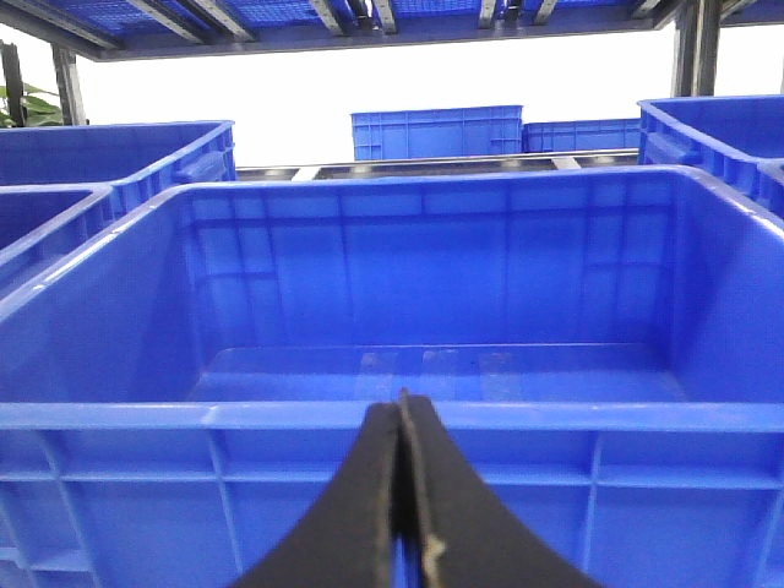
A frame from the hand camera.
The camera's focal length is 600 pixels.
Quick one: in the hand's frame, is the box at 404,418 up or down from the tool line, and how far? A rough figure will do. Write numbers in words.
Up by twelve millimetres
